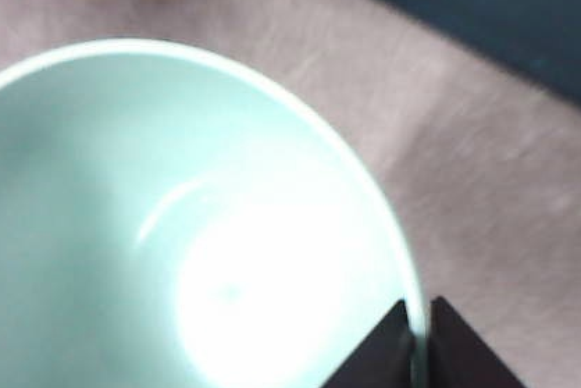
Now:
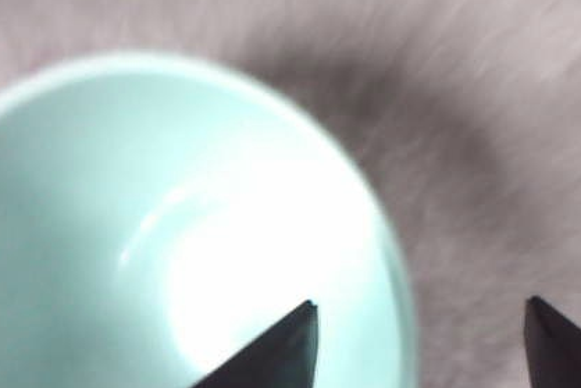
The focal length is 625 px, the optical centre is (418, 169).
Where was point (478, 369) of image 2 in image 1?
hidden
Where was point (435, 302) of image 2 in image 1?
hidden
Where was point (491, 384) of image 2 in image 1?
hidden
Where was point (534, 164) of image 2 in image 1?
[500, 213]
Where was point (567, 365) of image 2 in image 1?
on the gripper
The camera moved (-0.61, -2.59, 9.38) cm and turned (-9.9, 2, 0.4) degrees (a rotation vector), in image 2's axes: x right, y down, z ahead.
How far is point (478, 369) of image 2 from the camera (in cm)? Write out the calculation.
Same point in image 1: hidden, so can't triangulate
Depth by eye ≈ 16.9 cm
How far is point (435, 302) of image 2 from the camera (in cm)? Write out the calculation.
Same point in image 1: hidden, so can't triangulate
Depth by eye ≈ 17.1 cm
